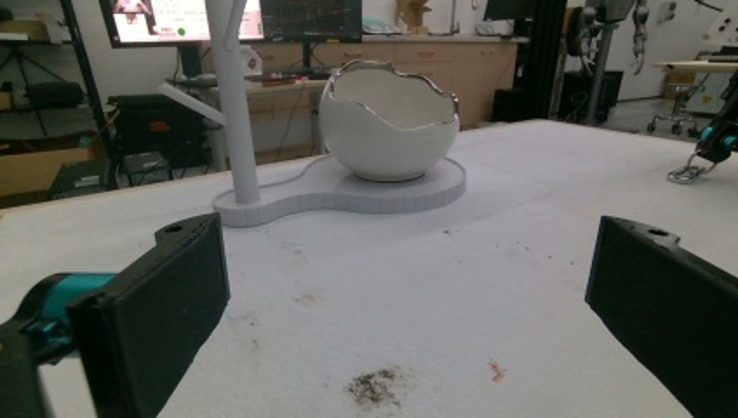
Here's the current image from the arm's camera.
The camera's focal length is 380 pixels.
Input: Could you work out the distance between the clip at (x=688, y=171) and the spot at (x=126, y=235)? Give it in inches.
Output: about 22.4 in
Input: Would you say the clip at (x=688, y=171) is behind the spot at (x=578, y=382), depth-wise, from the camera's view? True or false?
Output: true
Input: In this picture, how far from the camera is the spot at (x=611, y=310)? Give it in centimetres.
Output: about 8.6 cm
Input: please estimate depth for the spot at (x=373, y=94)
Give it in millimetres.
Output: about 402 mm
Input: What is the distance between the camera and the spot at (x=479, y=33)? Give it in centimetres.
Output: about 333.7 cm
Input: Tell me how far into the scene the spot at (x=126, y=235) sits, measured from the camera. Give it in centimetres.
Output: about 29.3 cm
